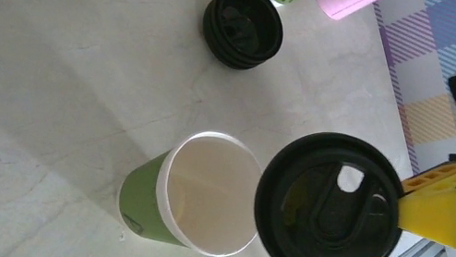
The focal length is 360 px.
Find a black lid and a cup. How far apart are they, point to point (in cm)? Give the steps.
Black lid: at (322, 231), depth ≈ 20.1 cm
Cup: at (189, 197), depth ≈ 33.8 cm
Offset in the image plane ≈ 9.4 cm
Depth offset = 33.8 − 20.1 = 13.7 cm
Total distance = √(offset in the image plane² + depth offset²) = √(9.4² + 13.7²) = 16.6 cm
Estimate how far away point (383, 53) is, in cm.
72.3
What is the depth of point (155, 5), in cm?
37.8
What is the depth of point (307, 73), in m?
0.536
